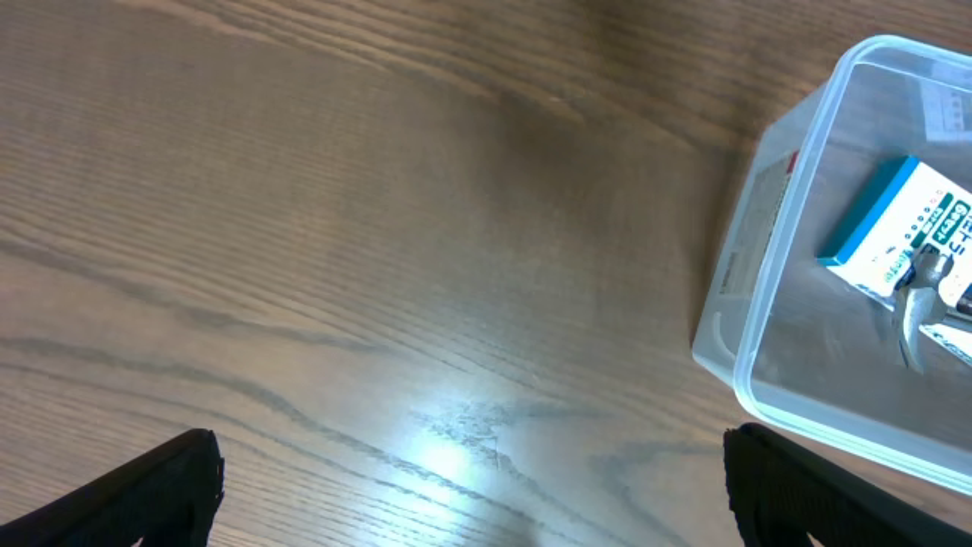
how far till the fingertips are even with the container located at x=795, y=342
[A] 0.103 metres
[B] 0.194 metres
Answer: B
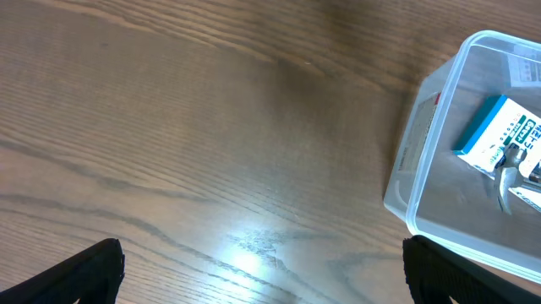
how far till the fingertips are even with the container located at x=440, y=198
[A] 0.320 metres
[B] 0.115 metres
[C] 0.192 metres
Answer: C
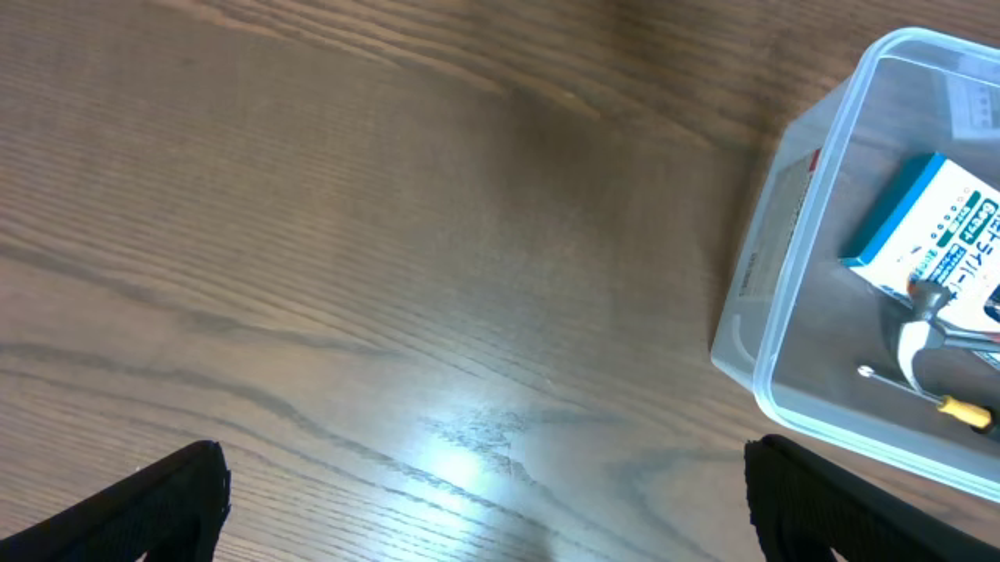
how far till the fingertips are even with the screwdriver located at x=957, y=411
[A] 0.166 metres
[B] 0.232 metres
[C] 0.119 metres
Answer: A
